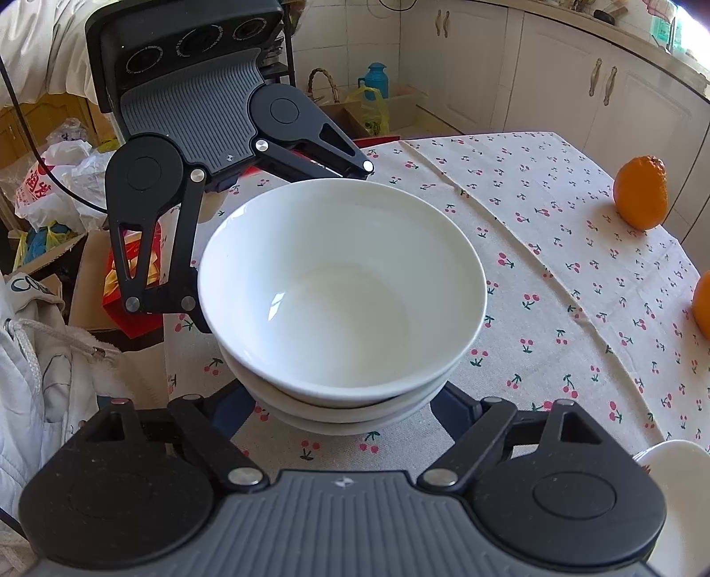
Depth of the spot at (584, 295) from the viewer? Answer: 22.4 cm
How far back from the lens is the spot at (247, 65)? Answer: 14.3 cm
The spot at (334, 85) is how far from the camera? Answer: 120.5 cm
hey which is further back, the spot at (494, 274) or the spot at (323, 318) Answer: The spot at (494, 274)
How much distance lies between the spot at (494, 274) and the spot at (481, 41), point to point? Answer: 133.9 cm
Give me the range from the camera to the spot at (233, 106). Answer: 14.8 cm
